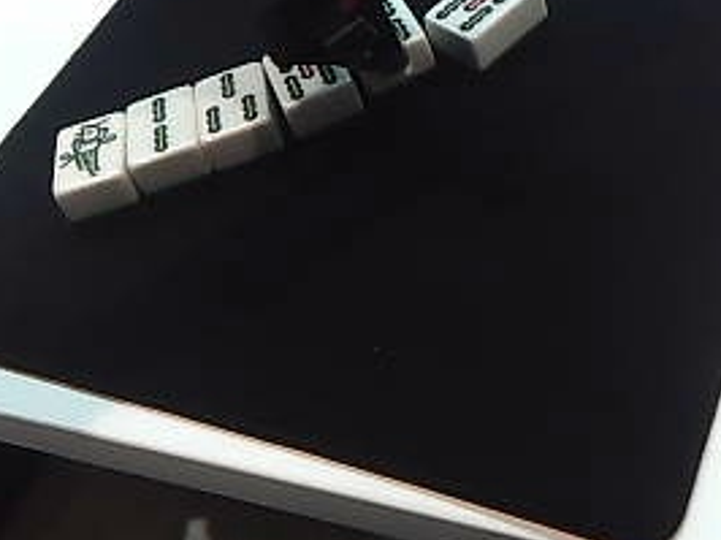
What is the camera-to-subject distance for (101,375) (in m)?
0.483

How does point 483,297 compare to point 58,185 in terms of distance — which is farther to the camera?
point 58,185

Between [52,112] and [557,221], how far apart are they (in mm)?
271

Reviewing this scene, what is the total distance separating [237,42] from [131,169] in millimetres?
107

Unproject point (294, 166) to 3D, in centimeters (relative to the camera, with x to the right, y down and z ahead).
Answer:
(-2.8, -4.4, 52.6)

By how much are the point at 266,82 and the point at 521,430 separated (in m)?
0.201

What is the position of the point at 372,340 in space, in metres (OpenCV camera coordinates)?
(0.004, 0.025, 0.454)

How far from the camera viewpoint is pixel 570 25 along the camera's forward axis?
533 millimetres

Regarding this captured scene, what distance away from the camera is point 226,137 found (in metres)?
0.518

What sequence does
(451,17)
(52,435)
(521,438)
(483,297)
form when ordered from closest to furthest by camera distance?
1. (521,438)
2. (483,297)
3. (52,435)
4. (451,17)

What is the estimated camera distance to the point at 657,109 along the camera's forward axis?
486 millimetres

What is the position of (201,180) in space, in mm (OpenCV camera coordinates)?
(-69, -39, 536)

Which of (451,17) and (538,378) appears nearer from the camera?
(538,378)

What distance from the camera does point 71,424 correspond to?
47.7 cm

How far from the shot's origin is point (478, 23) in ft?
1.698

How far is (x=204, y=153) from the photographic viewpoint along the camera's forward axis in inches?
20.54

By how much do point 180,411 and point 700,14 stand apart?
268 mm

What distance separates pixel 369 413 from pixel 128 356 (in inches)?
4.19

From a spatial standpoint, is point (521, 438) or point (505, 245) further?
point (505, 245)

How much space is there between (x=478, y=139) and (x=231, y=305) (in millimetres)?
121

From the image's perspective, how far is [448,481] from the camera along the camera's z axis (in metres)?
0.411

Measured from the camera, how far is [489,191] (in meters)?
0.484

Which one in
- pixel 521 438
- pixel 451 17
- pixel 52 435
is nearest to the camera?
pixel 521 438
